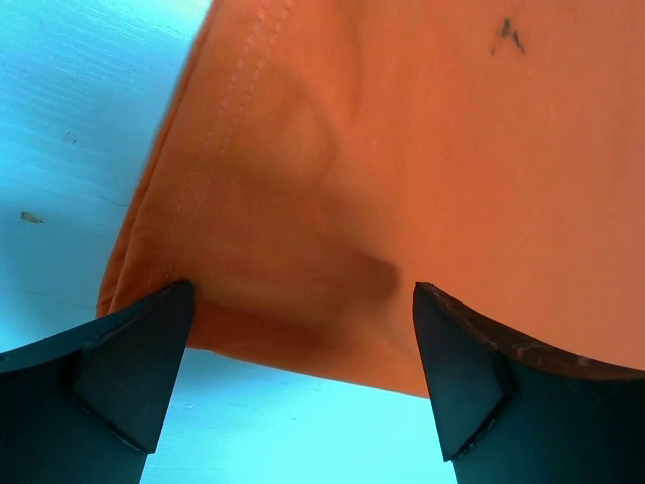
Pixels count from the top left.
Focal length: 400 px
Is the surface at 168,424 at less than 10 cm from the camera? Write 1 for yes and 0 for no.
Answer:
0
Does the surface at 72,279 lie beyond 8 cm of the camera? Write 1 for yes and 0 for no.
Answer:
1
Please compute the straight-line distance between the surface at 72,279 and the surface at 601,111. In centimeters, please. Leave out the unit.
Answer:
21.9
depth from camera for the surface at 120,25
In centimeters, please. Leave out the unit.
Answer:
10.8
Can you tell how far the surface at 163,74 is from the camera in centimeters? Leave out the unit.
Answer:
11.6
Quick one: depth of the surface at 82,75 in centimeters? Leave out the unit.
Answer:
11.1
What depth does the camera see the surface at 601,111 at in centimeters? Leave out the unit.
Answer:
16.5
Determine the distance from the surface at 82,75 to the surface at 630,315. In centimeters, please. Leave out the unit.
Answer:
29.9
